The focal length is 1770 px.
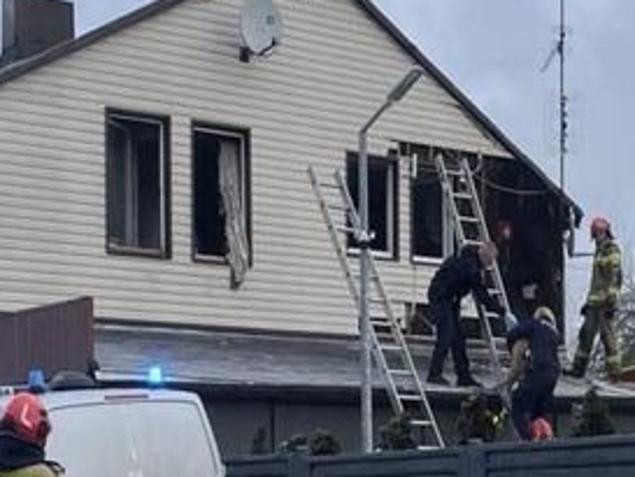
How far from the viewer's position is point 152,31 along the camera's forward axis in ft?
69.4

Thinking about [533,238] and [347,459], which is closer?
[347,459]

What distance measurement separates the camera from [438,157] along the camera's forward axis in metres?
23.3

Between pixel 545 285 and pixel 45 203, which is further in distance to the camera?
pixel 545 285

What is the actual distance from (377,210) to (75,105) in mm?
4468

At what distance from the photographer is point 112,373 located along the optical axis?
58.2 ft

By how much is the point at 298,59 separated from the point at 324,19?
2.46 ft

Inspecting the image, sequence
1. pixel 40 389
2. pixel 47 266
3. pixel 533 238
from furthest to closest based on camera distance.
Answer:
1. pixel 533 238
2. pixel 47 266
3. pixel 40 389

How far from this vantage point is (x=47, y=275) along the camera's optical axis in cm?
1993

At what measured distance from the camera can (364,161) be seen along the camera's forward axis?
17.1 metres

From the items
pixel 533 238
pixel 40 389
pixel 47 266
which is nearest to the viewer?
pixel 40 389

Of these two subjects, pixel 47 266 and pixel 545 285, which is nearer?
pixel 47 266

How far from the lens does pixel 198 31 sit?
2161 centimetres

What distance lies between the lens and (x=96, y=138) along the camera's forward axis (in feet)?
67.7

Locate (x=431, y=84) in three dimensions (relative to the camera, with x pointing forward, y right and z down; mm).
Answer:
(23760, 1526, -2051)

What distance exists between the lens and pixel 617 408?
21.1m

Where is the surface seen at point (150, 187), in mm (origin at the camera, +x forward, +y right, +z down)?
(21301, -2011, -612)

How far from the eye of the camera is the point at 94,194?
2052 cm

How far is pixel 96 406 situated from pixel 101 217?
8.54 meters

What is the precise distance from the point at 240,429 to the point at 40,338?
88.6 inches

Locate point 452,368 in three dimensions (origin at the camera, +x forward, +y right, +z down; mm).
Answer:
(20527, 1573, 1517)

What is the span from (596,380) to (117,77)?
23.3 feet

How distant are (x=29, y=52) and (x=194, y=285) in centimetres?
358
